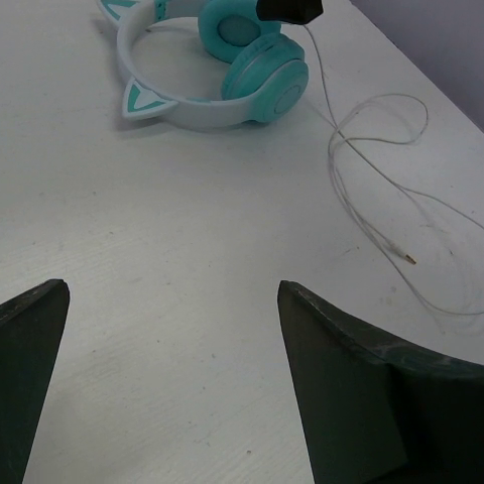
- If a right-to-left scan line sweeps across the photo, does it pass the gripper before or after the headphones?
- After
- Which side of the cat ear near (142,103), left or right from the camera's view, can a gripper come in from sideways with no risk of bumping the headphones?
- Left
